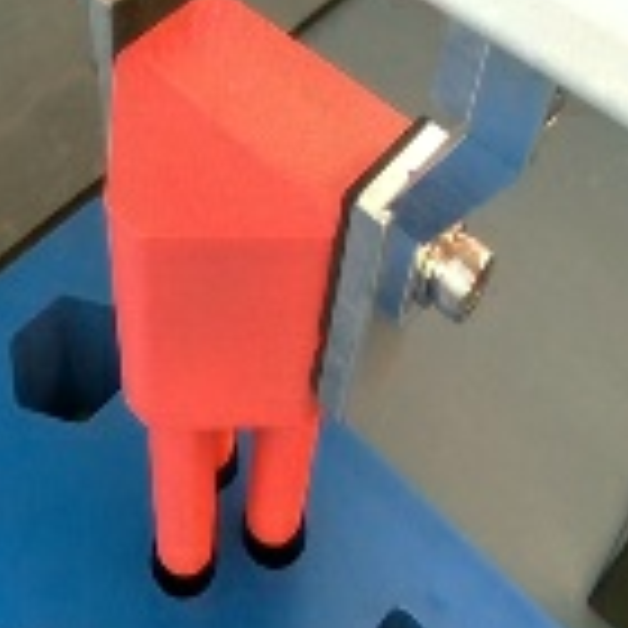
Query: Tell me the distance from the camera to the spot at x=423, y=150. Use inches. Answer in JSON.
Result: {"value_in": 4.7}
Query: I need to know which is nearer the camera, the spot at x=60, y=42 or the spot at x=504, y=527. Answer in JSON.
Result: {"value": "spot at x=504, y=527"}
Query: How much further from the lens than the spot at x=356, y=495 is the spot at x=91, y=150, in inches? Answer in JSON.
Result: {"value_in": 5.7}
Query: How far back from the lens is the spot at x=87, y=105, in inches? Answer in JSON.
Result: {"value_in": 13.6}
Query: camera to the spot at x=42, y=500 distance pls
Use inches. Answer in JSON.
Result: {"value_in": 7.6}
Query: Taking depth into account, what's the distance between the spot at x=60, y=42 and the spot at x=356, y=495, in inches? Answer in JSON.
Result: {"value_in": 8.9}
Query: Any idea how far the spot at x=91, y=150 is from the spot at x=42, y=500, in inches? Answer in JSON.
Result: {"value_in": 7.6}
